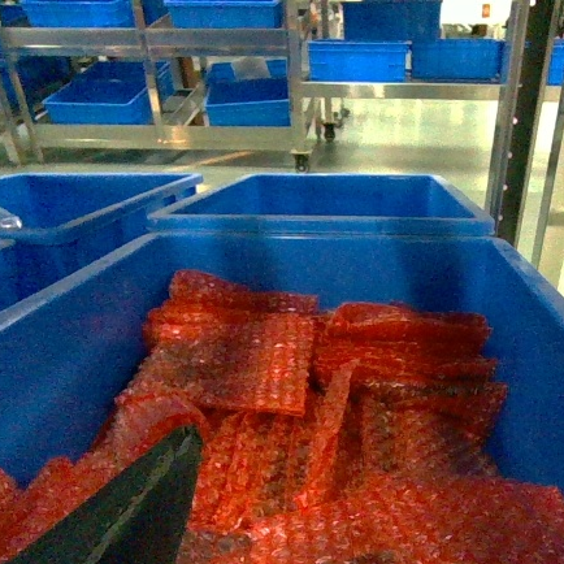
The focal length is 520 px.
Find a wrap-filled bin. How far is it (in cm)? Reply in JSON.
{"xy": [267, 202], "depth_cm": 93.1}
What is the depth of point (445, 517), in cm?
24.6
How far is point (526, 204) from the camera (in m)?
0.776
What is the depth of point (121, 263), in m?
0.424
